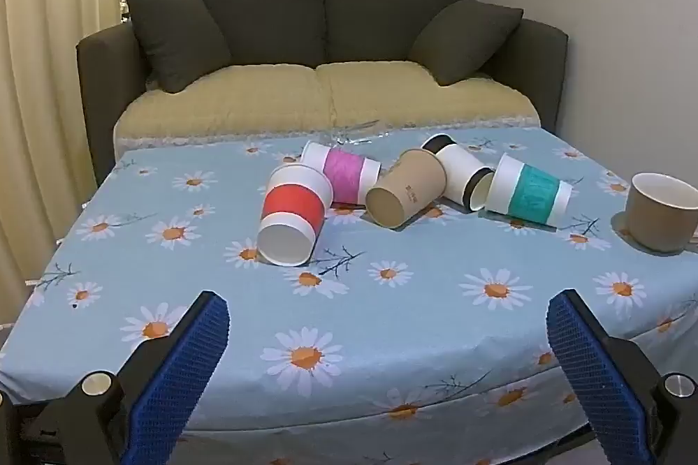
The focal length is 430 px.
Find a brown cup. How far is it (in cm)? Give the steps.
Location: (413, 183)
Opposite edges: (375, 220), (437, 158)
Size in pixels = sqrt((437 - 375)^2 + (220 - 158)^2) = 88 px
True size ≈ 10.3 cm
Depth = focal length * true size / size in pixels = 430 * 10.3 / 88 = 50.3 cm
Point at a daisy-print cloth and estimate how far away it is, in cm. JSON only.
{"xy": [390, 363], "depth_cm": 30.5}
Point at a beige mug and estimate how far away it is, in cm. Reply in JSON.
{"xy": [666, 208], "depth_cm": 40.5}
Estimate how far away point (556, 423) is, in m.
0.421
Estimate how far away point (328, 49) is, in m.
1.498
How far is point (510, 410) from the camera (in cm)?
36.1
